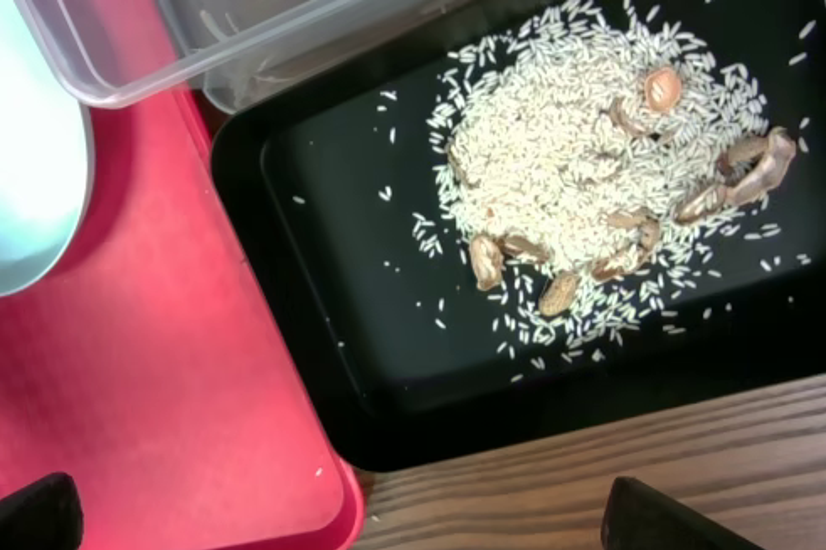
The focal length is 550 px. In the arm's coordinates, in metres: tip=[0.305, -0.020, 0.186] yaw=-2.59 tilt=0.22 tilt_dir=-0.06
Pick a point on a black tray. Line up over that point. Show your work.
Black tray: pixel (419, 402)
Where the gripper would land: (412, 259)
Gap right in the picture ≈ 0.008 m
Gap up in the picture ≈ -0.081 m
Picture right, in the arm's axes = (cos(yaw), sin(yaw)) = (cos(-2.59), sin(-2.59)) = (-0.852, -0.524)
Picture up, in the arm's axes = (-sin(yaw), cos(yaw)) = (0.524, -0.852)
Move = gap right · picture right + gap up · picture up = 0.008 · (-0.852, -0.524) + (-0.081) · (0.524, -0.852) = (-0.049, 0.065) m
New position = tip + move = (0.305, -0.020) + (-0.049, 0.065) = (0.256, 0.045) m
Length of the move = √((-0.049)² + 0.065²) = 0.081 m
Already lined up (within 0.02 m)? 0.081 ≥ 0.02, so no
